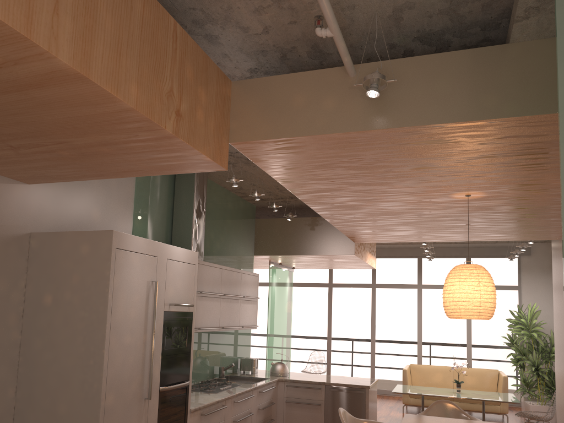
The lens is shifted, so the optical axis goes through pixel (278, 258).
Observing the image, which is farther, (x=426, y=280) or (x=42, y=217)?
(x=426, y=280)

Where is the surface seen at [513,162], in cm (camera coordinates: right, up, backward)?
(154, 63, -318)

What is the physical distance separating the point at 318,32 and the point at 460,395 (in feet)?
22.2

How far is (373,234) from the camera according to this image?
620 centimetres

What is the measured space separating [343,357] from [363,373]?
1.84ft

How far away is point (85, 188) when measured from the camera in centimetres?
405

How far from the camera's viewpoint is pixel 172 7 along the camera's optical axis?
8.72 feet

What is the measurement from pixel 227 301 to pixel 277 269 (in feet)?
9.92

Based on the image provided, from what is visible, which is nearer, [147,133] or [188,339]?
[147,133]

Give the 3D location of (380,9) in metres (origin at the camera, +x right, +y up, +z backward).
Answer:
(0.55, 1.34, -2.61)

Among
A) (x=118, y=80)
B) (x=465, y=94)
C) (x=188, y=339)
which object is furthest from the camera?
(x=188, y=339)

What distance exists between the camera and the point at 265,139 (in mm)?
2925

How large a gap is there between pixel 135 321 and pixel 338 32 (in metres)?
2.34

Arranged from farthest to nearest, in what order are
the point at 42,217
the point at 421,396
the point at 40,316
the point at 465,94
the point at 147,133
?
the point at 421,396 → the point at 42,217 → the point at 40,316 → the point at 465,94 → the point at 147,133

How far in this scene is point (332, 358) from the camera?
37.2 feet

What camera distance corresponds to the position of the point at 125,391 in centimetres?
339

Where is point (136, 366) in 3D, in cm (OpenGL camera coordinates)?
(-103, -78, -352)

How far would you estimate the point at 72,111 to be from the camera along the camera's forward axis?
7.08ft

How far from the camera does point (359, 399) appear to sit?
6024mm

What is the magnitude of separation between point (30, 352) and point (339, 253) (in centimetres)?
456

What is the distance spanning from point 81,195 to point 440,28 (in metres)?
2.94

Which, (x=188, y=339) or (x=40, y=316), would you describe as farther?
(x=188, y=339)

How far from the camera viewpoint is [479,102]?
2540mm
